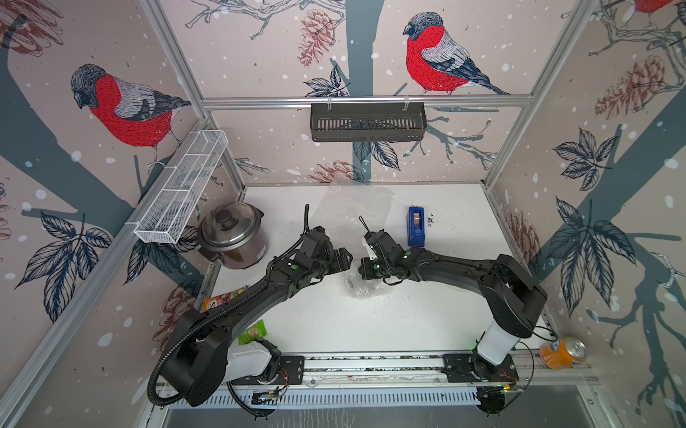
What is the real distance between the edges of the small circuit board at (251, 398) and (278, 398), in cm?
8.1
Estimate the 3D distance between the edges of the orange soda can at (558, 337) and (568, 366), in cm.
6.7
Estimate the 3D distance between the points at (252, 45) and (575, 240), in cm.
115.6
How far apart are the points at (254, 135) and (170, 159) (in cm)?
35.1
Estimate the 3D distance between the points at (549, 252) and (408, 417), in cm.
68.5
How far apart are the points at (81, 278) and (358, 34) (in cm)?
95.5
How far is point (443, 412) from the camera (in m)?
0.70
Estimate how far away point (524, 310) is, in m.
0.47
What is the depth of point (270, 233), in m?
1.07
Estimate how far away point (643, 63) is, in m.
0.57
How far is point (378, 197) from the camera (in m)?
1.18
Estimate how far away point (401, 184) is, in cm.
126.4
